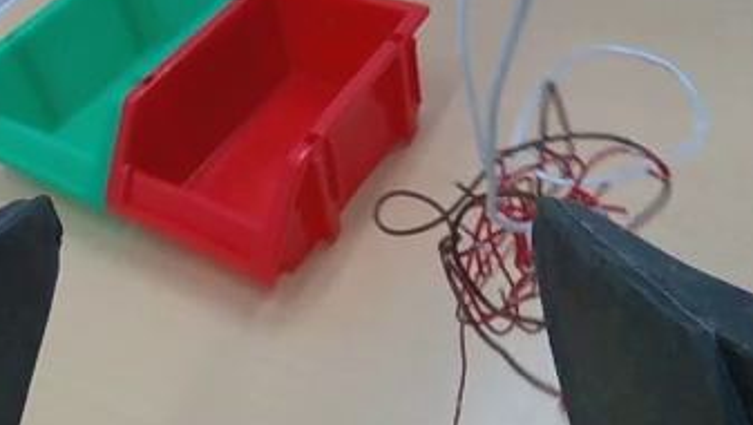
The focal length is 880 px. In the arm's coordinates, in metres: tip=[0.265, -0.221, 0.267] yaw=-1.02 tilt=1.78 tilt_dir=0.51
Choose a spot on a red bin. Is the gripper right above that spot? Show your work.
Red bin: at (267, 119)
Where the gripper would land: below the picture
Gap right in the picture ≈ -0.077 m
Gap up in the picture ≈ 0.337 m
Picture right, in the arm's axes = (cos(yaw), sin(yaw)) = (cos(-1.02), sin(-1.02)) = (0.523, -0.852)
Picture up, in the arm's axes = (-sin(yaw), cos(yaw)) = (0.852, 0.523)
Move = gap right × picture right + gap up × picture up = -0.077 × (0.523, -0.852) + 0.337 × (0.852, 0.523) = (0.247, 0.242) m
New position = tip + move = (0.265, -0.221) + (0.247, 0.242) = (0.512, 0.021) m
Distance to move = √(0.247² + 0.242²) = 0.346 m
Lined up (within 0.02 m)? 0.346 ≥ 0.02, so no
